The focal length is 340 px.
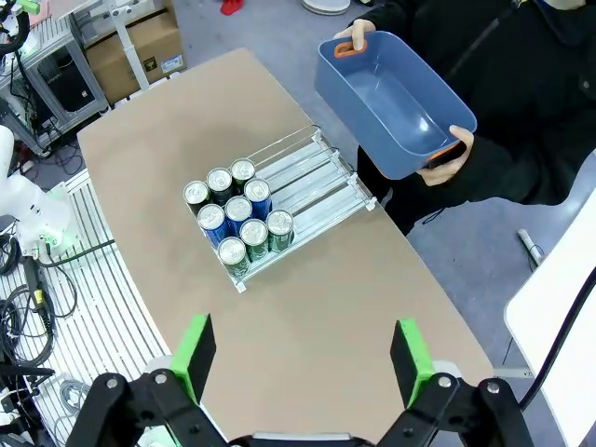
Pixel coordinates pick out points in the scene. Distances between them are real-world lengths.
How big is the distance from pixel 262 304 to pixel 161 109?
24.15 inches

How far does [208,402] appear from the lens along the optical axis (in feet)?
2.076

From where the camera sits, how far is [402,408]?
2.127 feet

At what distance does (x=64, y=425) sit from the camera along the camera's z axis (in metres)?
0.673

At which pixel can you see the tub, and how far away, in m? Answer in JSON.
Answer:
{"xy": [396, 101], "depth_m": 0.625}

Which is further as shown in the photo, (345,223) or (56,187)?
(56,187)

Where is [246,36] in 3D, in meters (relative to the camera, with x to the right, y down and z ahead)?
(-0.367, -1.415, 2.124)

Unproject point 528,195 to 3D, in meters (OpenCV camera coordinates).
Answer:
(0.469, -0.076, 0.565)

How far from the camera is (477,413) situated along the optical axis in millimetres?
83

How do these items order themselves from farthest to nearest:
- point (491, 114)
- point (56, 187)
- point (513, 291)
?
point (513, 291) > point (56, 187) > point (491, 114)

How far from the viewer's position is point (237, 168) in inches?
26.52

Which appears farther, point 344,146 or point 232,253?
point 344,146

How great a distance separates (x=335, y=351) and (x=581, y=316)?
81.0cm

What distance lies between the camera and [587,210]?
0.871 m

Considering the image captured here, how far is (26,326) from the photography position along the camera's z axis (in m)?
0.754

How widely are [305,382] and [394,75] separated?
26.30 inches

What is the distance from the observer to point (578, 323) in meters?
0.737

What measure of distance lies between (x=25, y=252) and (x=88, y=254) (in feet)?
0.777
